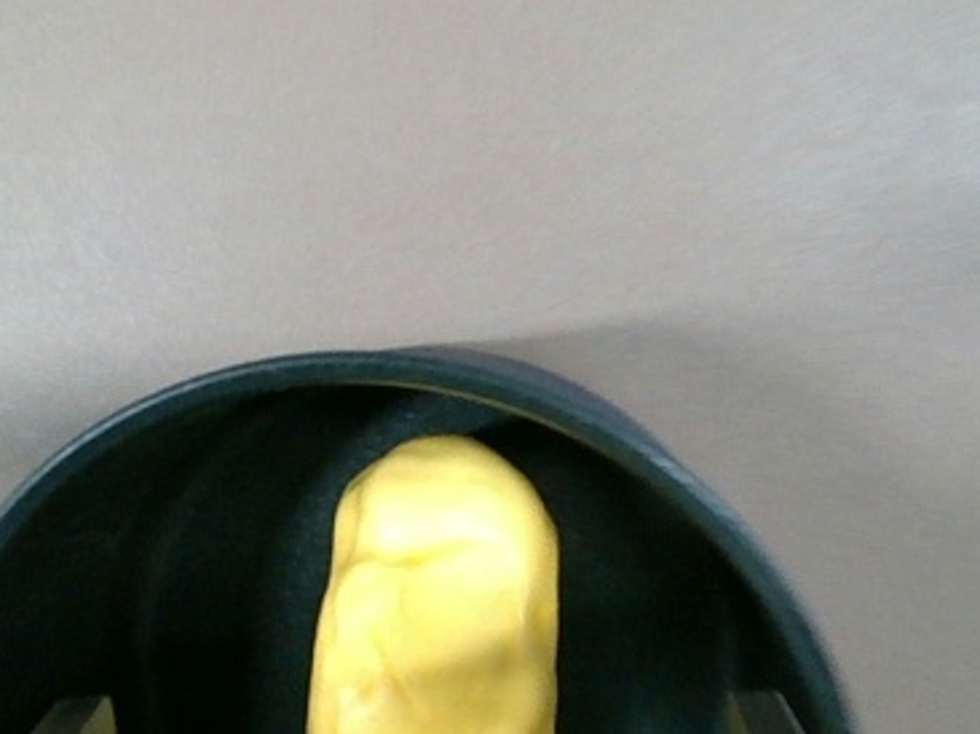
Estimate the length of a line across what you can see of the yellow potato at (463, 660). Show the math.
True span ≈ 4.9 cm
Opposite edges: (314, 655), (555, 664)
Span in pixels = √((555 − 314)² + (664 − 655)²) = 241 px
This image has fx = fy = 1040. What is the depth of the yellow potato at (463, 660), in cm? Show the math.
Depth = focal length × true span ÷ span in pixels = 1040 × 4.9 ÷ 241 = 21.1 cm
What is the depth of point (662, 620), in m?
0.24
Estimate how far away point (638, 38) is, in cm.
24.5
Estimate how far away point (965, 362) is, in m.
0.24
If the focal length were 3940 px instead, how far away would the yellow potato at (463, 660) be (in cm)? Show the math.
Depth = focal length × true span ÷ span in pixels = 3940 × 4.9 ÷ 241 = 80.1 cm
